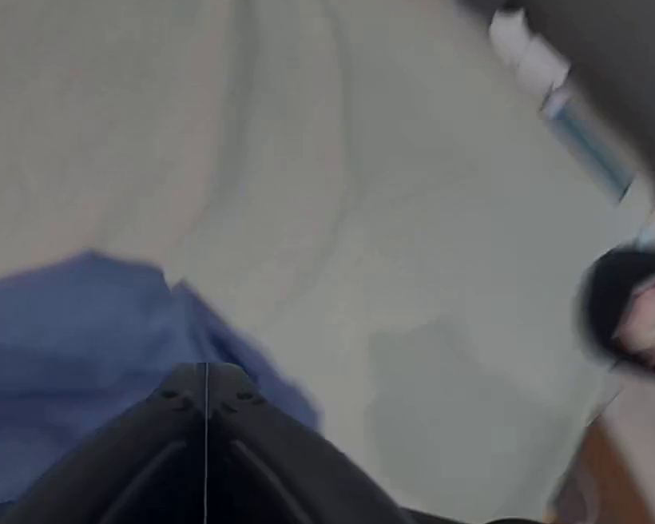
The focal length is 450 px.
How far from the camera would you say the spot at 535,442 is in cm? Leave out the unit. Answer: 27.3
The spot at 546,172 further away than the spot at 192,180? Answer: Yes
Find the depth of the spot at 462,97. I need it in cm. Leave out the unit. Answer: 46.9
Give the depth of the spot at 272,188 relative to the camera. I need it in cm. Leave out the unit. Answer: 27.0
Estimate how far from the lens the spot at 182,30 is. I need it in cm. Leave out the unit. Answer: 31.1
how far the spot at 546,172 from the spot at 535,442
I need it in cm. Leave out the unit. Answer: 30.9
